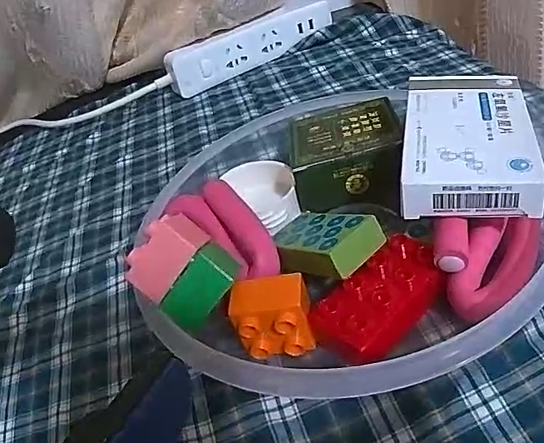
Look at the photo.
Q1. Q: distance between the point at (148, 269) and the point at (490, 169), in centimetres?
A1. Approximately 15.0 cm.

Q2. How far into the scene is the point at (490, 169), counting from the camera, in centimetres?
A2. Approximately 19.9 cm.

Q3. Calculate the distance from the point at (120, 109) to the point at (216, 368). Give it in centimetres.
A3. Approximately 39.7 cm.

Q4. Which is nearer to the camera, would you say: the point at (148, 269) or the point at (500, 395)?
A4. The point at (500, 395).

